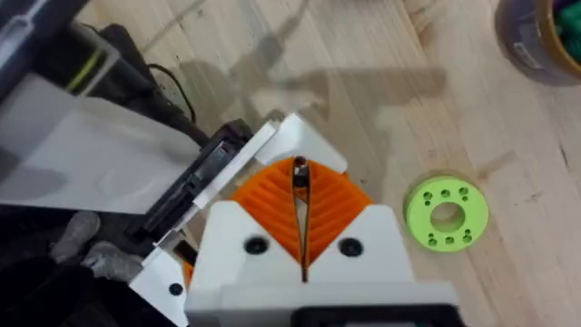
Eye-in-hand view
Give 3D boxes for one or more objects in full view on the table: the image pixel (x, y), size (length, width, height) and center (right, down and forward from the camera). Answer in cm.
lime green plastic ring: [463, 228]; [8.8, 8.7, 2.2]; [17.7, 5.6, 38.2] cm

